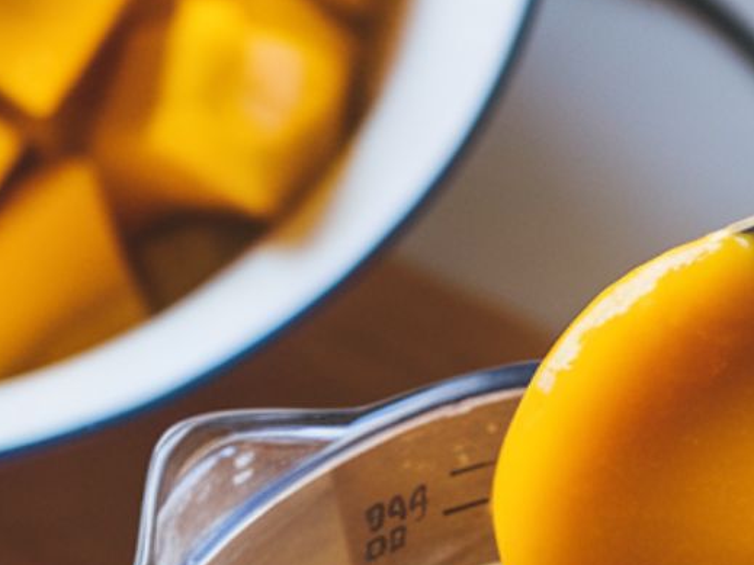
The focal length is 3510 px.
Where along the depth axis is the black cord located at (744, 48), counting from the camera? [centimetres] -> 48.4
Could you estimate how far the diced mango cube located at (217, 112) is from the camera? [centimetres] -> 42.5
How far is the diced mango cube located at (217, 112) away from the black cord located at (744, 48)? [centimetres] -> 9.2
